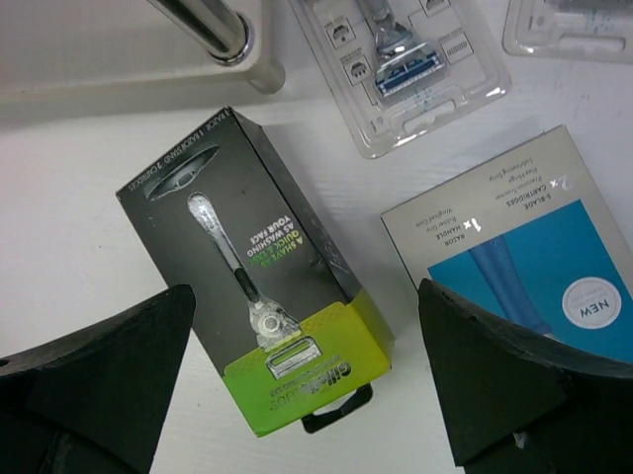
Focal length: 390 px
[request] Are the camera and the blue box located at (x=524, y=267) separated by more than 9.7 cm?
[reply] Yes.
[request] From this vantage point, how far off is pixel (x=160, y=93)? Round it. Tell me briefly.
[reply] About 30 cm from the camera.
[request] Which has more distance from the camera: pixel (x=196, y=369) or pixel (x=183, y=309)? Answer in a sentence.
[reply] My answer is pixel (x=196, y=369).
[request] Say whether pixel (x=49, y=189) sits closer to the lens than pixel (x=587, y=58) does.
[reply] No.
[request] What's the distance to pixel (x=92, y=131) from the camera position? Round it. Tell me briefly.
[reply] 31 cm from the camera.
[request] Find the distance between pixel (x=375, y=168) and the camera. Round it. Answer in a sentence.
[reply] The depth is 27 cm.
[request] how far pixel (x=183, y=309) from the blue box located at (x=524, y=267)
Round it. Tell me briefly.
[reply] About 18 cm apart.
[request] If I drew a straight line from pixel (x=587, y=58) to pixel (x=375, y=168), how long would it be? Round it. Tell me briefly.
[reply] Roughly 14 cm in a straight line.
